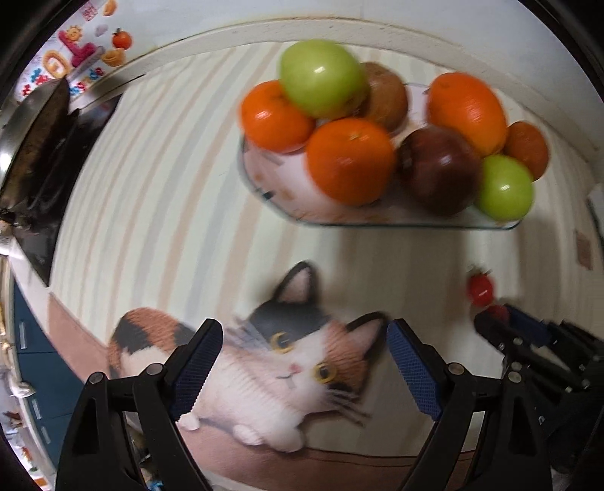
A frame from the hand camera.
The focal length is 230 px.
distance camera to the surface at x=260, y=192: 15.7 cm.
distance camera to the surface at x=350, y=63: 9.9 cm.
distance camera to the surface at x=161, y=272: 18.7 cm.
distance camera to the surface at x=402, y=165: 13.6 cm.
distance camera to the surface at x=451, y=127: 13.0 cm.
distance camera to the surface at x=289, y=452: 14.4 cm.
